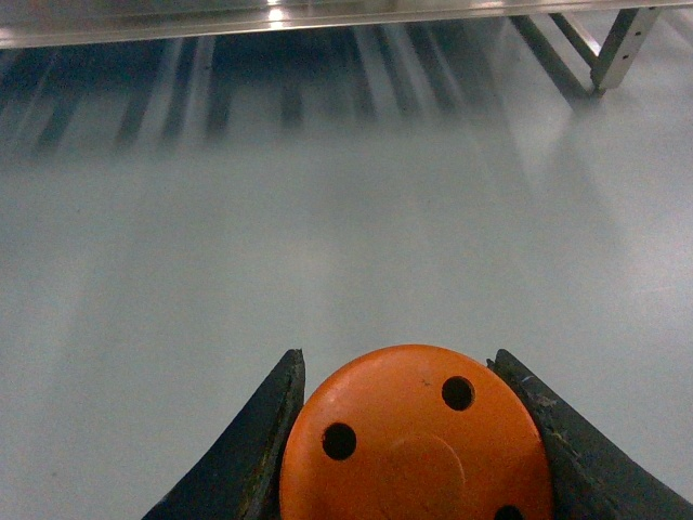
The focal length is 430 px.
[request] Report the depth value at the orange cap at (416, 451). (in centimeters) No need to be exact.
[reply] 7 centimeters.
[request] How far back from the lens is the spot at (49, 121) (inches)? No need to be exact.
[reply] 41 inches.
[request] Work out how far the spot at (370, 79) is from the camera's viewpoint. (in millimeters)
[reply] 1106 millimeters.
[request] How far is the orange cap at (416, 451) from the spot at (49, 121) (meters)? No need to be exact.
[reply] 1.27 meters.
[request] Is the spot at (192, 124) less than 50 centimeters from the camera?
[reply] No.
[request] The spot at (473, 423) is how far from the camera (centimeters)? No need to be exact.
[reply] 7 centimeters.
